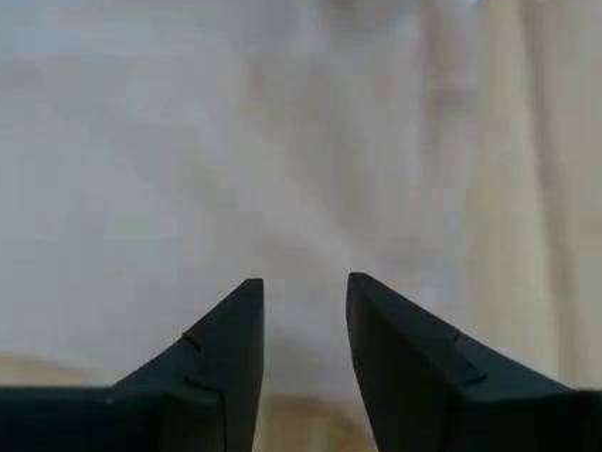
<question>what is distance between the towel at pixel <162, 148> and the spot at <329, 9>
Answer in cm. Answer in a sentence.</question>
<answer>The Euclidean distance from the towel at pixel <162, 148> to the spot at <329, 9> measures 9 cm.</answer>
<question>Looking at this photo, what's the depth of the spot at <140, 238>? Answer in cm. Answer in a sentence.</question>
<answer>The estimated depth of the spot at <140, 238> from the camera is 16 cm.</answer>
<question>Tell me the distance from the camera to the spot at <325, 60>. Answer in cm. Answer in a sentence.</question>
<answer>The spot at <325, 60> appears at a camera distance of 18 cm.</answer>
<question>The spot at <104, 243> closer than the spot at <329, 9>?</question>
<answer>yep</answer>
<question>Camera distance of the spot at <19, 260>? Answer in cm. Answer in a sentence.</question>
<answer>Looking through the camera, the spot at <19, 260> is about 16 cm away.</answer>
